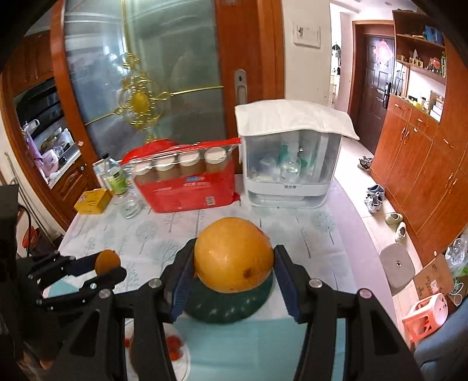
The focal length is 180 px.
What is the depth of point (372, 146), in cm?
205.2
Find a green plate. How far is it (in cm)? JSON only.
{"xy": [208, 306], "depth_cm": 34.2}
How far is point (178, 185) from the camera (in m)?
0.466
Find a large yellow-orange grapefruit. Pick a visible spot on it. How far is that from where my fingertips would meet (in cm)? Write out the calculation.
Where the fingertips would meet: at (236, 250), depth ≈ 12.9 cm
Large yellow-orange grapefruit: at (233, 251), depth ≈ 9.6 cm
Ahead = object depth - fingertip depth = 9.6 - 12.9 = -3.3 cm
Right of the fingertips ≈ -0.2 cm
Down from the fingertips ≈ -0.9 cm
Straight-line distance = √(ahead² + right² + down²) = √((-3.3)² + (-0.2)² + (-0.9)²) = 3.4 cm
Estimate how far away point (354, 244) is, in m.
0.416
